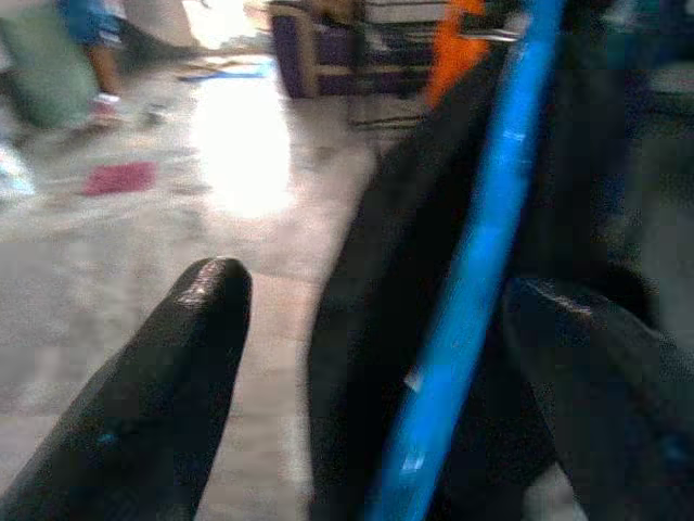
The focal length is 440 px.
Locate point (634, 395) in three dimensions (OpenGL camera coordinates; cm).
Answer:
(3.9, -1.9, -6.1)

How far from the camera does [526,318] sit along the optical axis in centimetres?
9.2

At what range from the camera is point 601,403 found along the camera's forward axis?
6.8 centimetres

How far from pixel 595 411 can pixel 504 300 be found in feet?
0.147

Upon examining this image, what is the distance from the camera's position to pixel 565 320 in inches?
3.06

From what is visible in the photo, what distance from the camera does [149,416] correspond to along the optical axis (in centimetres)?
5.7

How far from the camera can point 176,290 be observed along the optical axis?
8.4 centimetres

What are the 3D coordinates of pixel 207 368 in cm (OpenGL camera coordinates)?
(-2.3, -1.8, -7.2)

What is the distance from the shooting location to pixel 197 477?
0.229 feet

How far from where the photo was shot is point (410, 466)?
0.102 metres

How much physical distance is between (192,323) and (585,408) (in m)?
0.065

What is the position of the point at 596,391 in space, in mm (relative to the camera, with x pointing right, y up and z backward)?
(38, -21, -69)

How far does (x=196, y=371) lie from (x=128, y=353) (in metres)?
0.010

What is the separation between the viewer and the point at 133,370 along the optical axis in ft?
0.201

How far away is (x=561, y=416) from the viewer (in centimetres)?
7.9

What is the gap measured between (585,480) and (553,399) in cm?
1.4

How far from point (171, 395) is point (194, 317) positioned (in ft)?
0.048
